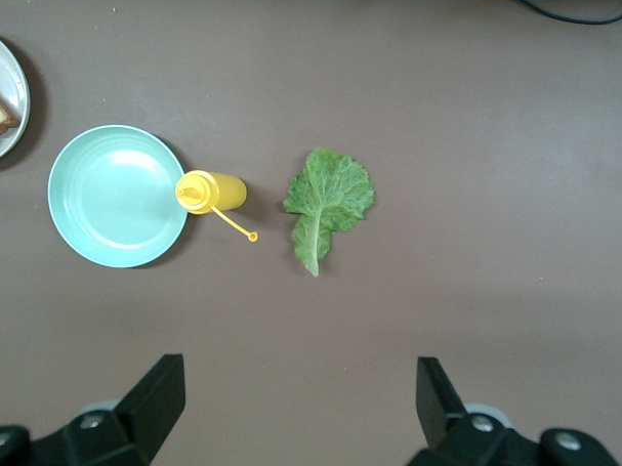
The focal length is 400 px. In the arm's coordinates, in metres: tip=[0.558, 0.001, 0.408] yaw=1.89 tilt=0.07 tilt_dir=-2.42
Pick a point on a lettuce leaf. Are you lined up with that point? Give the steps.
Lettuce leaf: pixel (331, 194)
Spot straight below the gripper: (327, 248)
Gap right in the picture ≈ 0.005 m
Gap up in the picture ≈ 0.077 m
Picture right, in the arm's axes = (cos(yaw), sin(yaw)) = (cos(1.89), sin(1.89)) = (-0.314, 0.949)
Picture up, in the arm's axes = (-sin(yaw), cos(yaw)) = (-0.949, -0.314)
Move = gap right × picture right + gap up × picture up = 0.005 × (-0.314, 0.949) + 0.077 × (-0.949, -0.314) = (-0.075, -0.019) m
New position = tip + move = (0.558, 0.001) + (-0.075, -0.019) = (0.483, -0.018) m
Length of the move = √((-0.075)² + (-0.019)²) = 0.077 m
Lined up (within 0.02 m)? 0.077 ≥ 0.02, so no
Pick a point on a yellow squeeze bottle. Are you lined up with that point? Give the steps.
Yellow squeeze bottle: pixel (203, 192)
Spot straight below the gripper: (327, 248)
Gap right in the picture ≈ -0.128 m
Gap up in the picture ≈ 0.079 m
Picture right, in the arm's axes = (cos(yaw), sin(yaw)) = (cos(1.89), sin(1.89)) = (-0.314, 0.949)
Picture up, in the arm's axes = (-sin(yaw), cos(yaw)) = (-0.949, -0.314)
Move = gap right × picture right + gap up × picture up = -0.128 × (-0.314, 0.949) + 0.079 × (-0.949, -0.314) = (-0.035, -0.146) m
New position = tip + move = (0.558, 0.001) + (-0.035, -0.146) = (0.523, -0.145) m
Length of the move = √((-0.035)² + (-0.146)²) = 0.150 m
Lined up (within 0.02 m)? 0.150 ≥ 0.02, so no
